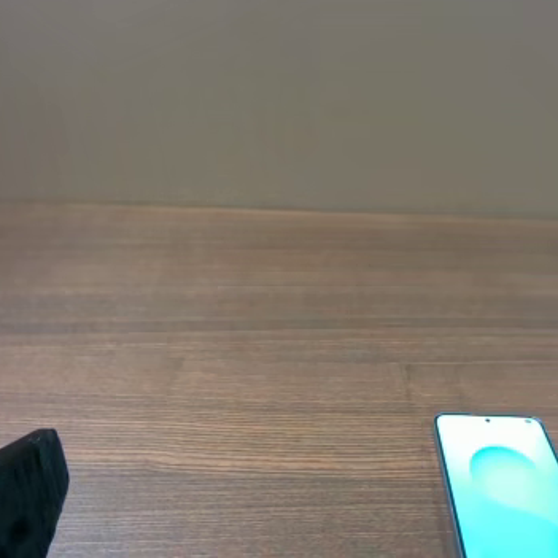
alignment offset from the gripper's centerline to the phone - Right by 10.2cm, down by 16.1cm.
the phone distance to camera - 27.1cm.
